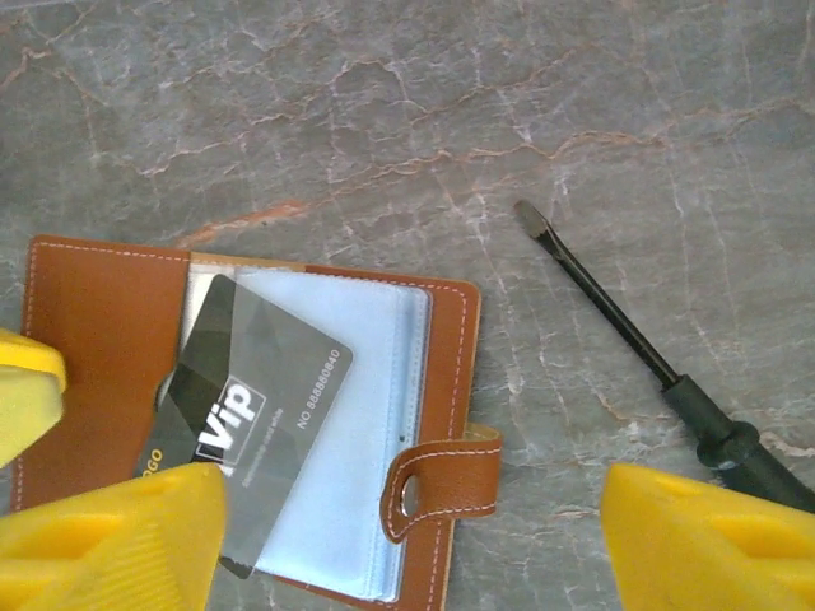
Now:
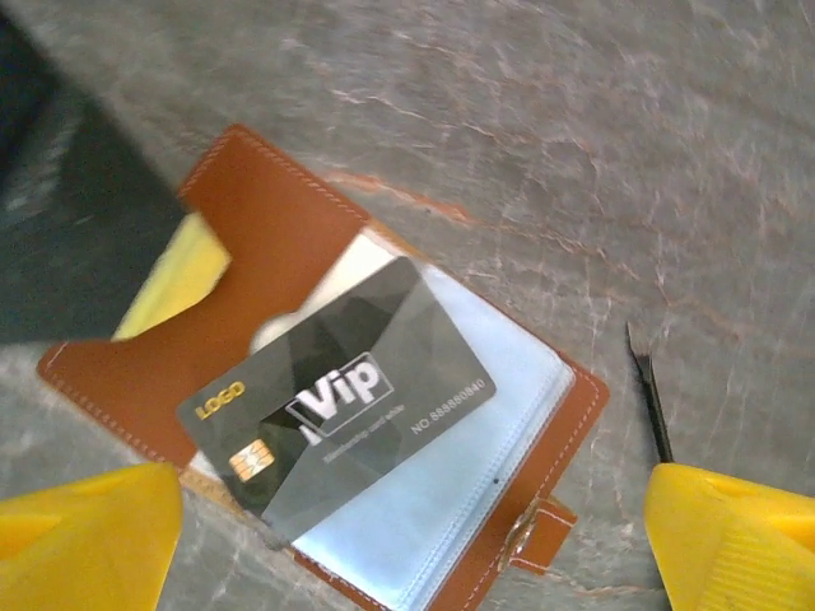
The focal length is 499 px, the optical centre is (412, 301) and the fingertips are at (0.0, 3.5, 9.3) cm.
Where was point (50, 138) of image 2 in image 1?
out of view
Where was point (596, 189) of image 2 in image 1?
[404, 91]
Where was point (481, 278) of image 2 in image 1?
[341, 254]
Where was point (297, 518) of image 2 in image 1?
[247, 544]
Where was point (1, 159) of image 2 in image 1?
out of view
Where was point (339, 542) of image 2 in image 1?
[292, 552]
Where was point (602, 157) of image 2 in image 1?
[394, 55]
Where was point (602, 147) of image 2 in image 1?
[389, 45]
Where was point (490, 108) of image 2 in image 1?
[268, 91]
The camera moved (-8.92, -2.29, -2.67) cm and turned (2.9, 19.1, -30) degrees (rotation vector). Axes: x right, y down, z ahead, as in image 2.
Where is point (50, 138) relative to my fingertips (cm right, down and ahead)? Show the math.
Same point in image 1: out of view, so can't triangulate
Depth by eye ≈ 9.2 cm
Right of the camera = (x - centre x) × depth / focal length = (50 - 412) × 9.2 / 499 = -6.7 cm
Down from the camera = (y - centre y) × depth / focal length = (138 - 301) × 9.2 / 499 = -3.0 cm
Offset = (right, down, depth) - fingertips = (-6.7, -3.0, 9.2) - (0.0, 3.5, 9.3) = (-6.7, -6.5, -0.1) cm
Between the fingers? no
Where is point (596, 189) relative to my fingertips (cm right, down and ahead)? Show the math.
Same point in image 1: (404, 91)
Lens distortion: small
Without the rotation = (404, 91) rotated by (-2.9, -19.1, 30) degrees = (344, 96)
Parallax in x = 344 - 596 = -252 px
Pixels from centre = 344 - 412 = -68 px
Depth = (focal length × move right - pixels from centre × move ahead) / parallax = (499 × (-8.92) - (-68) × (-2.67)) / (-252) = (-4451.08 - 181.56) / (-252) = -4632.64 / (-252) = 18.4 cm
Right of the camera = (x - centre x) × depth / focal length = (596 - 412) × 18.4 / 499 = 6.8 cm
Down from the camera = (y - centre y) × depth / focal length = (189 - 301) × 18.4 / 499 = -4.1 cm
Offset = (right, down, depth) - fingertips = (6.8, -4.1, 18.4) - (0.0, 3.5, 9.3) = (6.8, -7.6, 9.1) cm
Between the fingers? no
